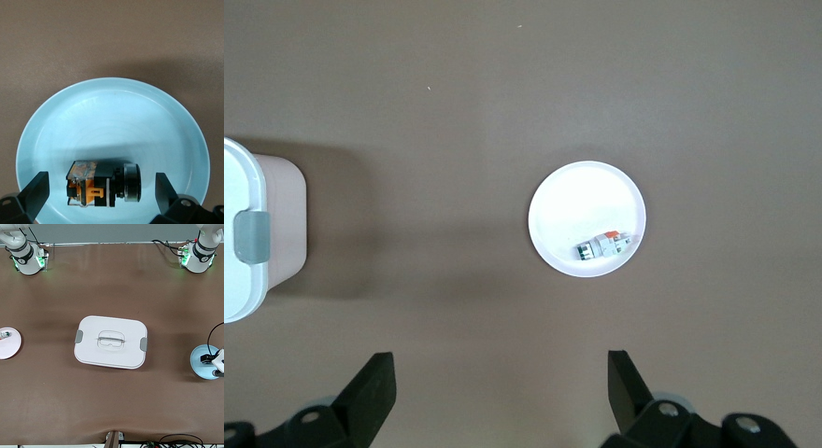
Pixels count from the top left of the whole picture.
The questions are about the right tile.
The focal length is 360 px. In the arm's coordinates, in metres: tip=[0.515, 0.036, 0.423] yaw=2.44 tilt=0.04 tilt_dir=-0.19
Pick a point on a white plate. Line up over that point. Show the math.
White plate: pixel (588, 191)
Where the gripper would land: (526, 226)
Offset right in the picture ~ 0.099 m
Offset up in the picture ~ 0.055 m
Picture right, in the arm's axes = (cos(yaw), sin(yaw)) = (cos(2.44), sin(2.44)) = (-0.764, 0.645)
Picture up, in the arm's axes = (-sin(yaw), cos(yaw)) = (-0.645, -0.764)
Move = offset right * picture right + offset up * picture up = 0.099 * (-0.764, 0.645) + 0.055 * (-0.645, -0.764) = (-0.111, 0.022) m
Target = tip + move = (0.515, 0.036) + (-0.111, 0.022) = (0.404, 0.058) m
Distance to move = sqrt((-0.111)**2 + 0.022**2) = 0.113 m
Lined up to begin with (within 0.02 m)? 0.113 >= 0.02, so no
